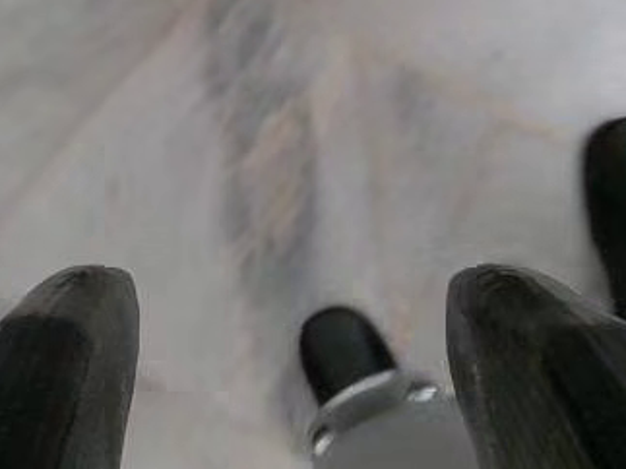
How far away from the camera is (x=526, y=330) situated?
0.268 feet

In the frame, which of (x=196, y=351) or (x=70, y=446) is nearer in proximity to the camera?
(x=70, y=446)

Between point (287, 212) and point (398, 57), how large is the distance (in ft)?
0.506

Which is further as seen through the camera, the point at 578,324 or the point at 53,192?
the point at 53,192

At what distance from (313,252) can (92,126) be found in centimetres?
21.4

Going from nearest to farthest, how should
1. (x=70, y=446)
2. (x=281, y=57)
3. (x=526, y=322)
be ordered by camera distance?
1. (x=70, y=446)
2. (x=526, y=322)
3. (x=281, y=57)

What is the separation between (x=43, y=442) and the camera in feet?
0.196

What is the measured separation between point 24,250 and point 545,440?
0.638 meters

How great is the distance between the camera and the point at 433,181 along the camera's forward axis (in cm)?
64.8

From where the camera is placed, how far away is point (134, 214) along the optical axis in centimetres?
64.9

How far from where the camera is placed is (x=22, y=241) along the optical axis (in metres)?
0.653

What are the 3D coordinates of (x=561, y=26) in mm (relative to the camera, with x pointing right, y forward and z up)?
(197, 648, 167)

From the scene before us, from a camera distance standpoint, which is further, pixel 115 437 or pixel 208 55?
pixel 208 55

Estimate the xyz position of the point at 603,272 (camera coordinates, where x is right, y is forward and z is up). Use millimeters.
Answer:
(230, 650, -30)

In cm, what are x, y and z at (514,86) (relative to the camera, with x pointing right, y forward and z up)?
(16.0, 64.8, 11.9)

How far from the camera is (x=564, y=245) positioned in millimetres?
652

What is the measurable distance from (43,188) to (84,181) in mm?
37

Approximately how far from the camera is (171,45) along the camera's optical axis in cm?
64.6

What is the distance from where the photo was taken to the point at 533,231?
2.136ft

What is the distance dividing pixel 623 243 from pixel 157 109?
380 mm

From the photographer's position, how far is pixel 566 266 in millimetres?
652

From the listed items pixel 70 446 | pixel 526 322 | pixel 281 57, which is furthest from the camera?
pixel 281 57

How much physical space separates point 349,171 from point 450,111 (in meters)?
0.094
